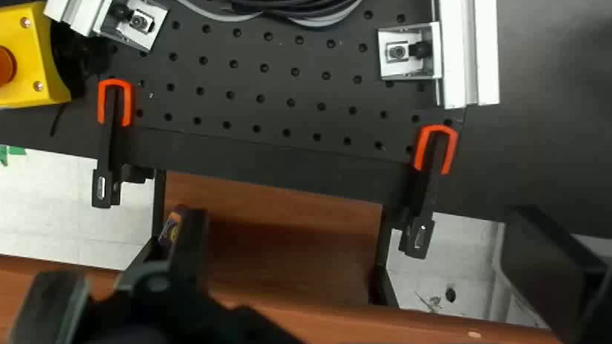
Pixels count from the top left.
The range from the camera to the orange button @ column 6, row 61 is 40.4 cm.
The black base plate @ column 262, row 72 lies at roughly 43.9 cm from the camera.
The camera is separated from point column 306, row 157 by 45.6 cm.
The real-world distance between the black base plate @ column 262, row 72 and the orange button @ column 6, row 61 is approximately 20.0 cm.
